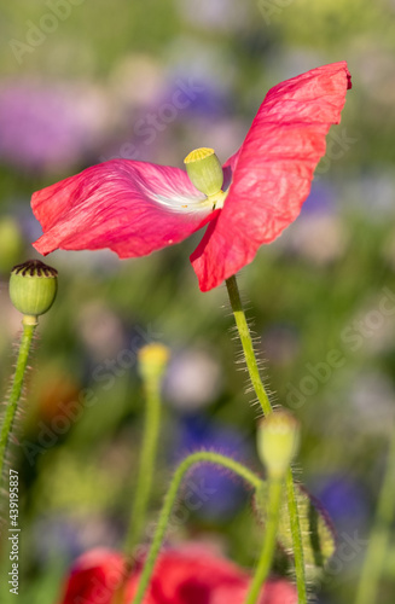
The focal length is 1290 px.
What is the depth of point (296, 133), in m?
0.30
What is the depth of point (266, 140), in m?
0.31
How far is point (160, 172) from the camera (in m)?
0.36
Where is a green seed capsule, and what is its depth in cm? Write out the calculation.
Location: (33, 288)
Edge pixels: (32, 317), (35, 260)
Span in pixels = sqrt((35 - 32)**2 + (317 - 260)**2) = 57 px
Physical span ~ 1.4 cm
Distance from the camera = focal length * physical span / span in pixels = 1290 * 1.4 / 57 = 31.7 cm
